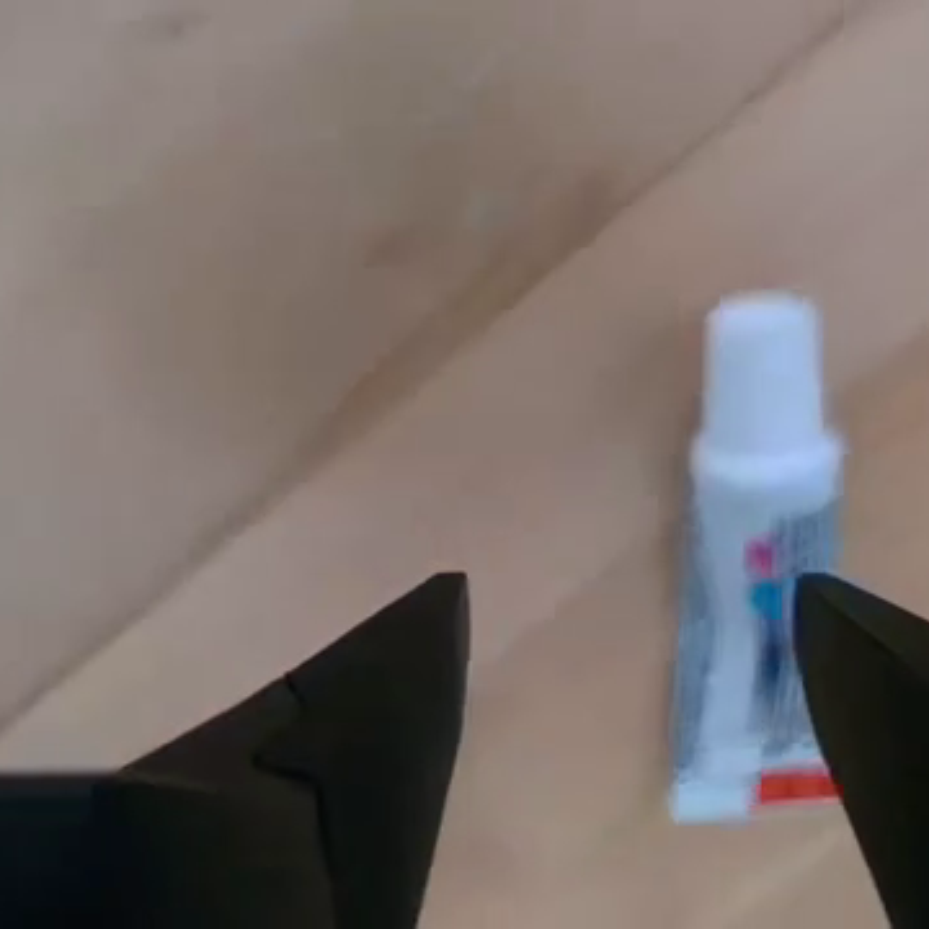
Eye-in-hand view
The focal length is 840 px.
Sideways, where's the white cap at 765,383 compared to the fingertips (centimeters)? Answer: right 1.8 centimeters
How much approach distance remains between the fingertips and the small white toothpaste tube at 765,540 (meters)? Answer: 0.020 meters
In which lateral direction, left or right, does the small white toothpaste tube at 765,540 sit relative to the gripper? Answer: right
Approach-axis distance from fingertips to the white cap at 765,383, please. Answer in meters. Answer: 0.018 meters
